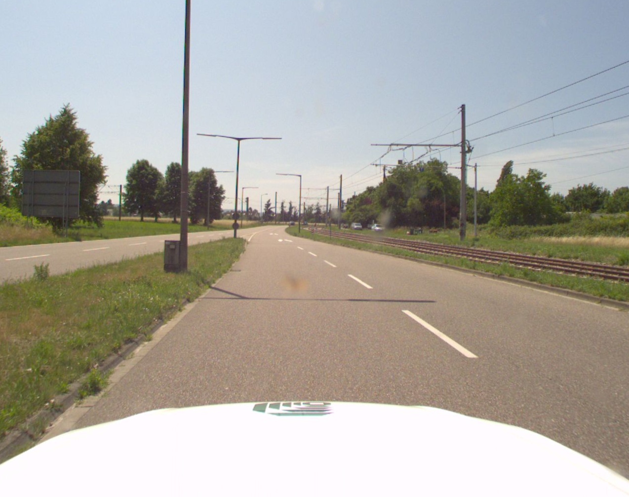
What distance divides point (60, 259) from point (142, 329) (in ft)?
44.8

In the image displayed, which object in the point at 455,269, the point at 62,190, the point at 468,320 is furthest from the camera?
the point at 62,190

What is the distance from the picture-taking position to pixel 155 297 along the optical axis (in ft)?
27.7

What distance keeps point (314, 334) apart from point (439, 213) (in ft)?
252

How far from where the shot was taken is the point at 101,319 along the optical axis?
5948 mm

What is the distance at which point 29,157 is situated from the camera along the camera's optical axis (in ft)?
110

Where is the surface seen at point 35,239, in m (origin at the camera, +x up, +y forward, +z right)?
(0.48, 25.65, -15.51)

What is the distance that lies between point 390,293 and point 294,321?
3515 mm

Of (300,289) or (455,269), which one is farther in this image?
(455,269)

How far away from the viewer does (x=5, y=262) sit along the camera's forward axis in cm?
1567

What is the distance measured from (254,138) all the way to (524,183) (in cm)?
3661

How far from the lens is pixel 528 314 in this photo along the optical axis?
322 inches

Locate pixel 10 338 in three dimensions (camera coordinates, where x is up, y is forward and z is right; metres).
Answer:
(-0.99, 5.22, -3.41)

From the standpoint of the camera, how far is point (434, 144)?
36569 millimetres

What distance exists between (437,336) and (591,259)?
1925 centimetres

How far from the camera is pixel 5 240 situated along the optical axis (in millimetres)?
23257

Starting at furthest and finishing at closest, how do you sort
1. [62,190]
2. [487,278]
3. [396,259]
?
[62,190] → [396,259] → [487,278]

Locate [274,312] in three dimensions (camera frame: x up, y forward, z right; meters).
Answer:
(-1.05, 8.13, -0.69)

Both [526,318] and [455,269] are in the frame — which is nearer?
[526,318]

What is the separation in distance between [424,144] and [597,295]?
2833cm

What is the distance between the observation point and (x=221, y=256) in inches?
736

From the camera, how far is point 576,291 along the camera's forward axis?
10241mm

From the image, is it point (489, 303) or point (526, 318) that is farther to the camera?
point (489, 303)
